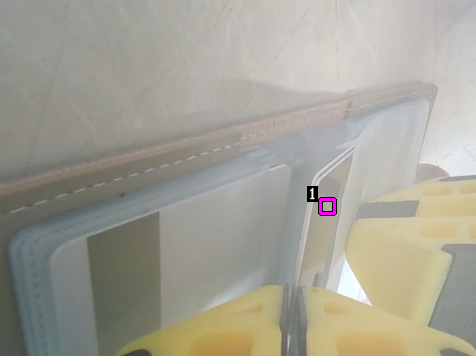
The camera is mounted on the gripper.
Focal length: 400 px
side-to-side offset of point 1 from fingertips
Laterally, point 1 lies away from the gripper tips by 1.0 cm right.
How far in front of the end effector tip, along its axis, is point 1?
The approach depth from the fingertips to point 1 is about 2.9 cm.
